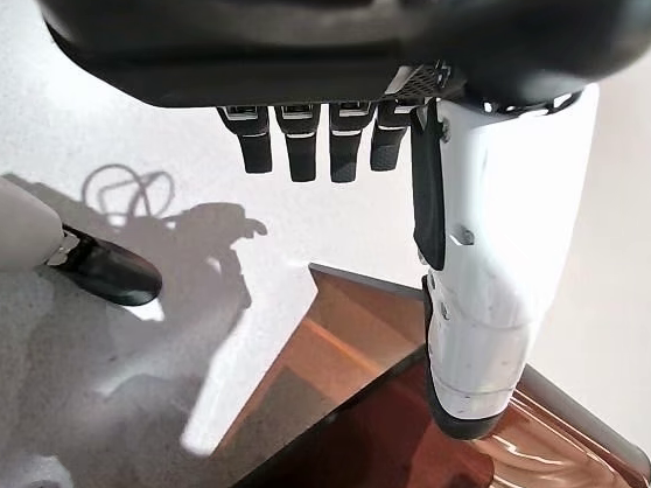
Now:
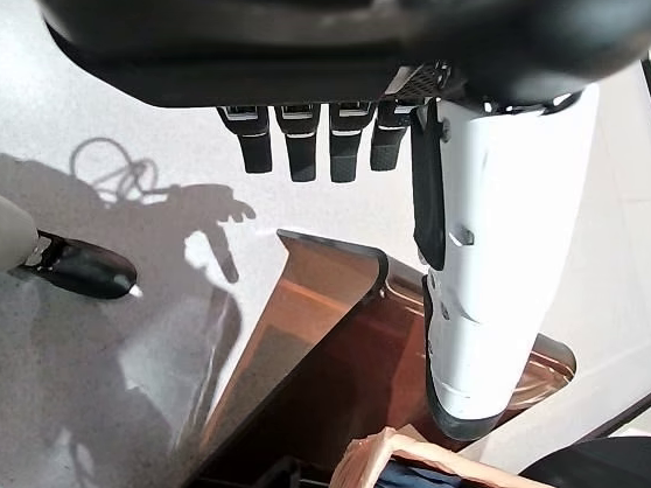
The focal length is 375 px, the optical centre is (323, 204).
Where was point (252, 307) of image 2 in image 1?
[271, 343]
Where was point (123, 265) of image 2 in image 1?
[149, 272]
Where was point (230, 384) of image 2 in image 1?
[233, 427]
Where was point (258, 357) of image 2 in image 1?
[268, 401]
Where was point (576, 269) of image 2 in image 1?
[627, 363]
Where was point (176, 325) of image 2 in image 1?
[189, 348]
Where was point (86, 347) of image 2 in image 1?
[93, 355]
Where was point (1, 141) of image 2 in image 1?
[59, 129]
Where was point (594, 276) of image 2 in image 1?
[646, 375]
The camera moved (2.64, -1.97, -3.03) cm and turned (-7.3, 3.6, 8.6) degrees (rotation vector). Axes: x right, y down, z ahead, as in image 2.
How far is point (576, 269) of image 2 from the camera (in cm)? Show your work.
Match in image 1: (627, 363)
Lens distortion: small
Corrected for the turn = (627, 363) rotated by (7.3, -3.6, -8.6) degrees = (595, 263)
Disparity in x = 595 - 576 = 19 px
Pixels from centre = 595 - 323 = 272 px
Depth = (focal length * move right - pixels from centre * move ahead) / disparity = (375 * 2.64 - 272 * (-3.03)) / 19 = (990 - (-824.16)) / 19 = 1814.16 / 19 = 95.5 cm
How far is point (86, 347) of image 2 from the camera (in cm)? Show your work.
Match in image 1: (93, 355)
Lens distortion: small
Corrected for the turn = (93, 355) rotated by (7.3, -3.6, -8.6) degrees = (93, 340)
Disparity in x = 93 - 86 = 7 px, too small to triangulate
Estimated depth ~ 47.4 cm
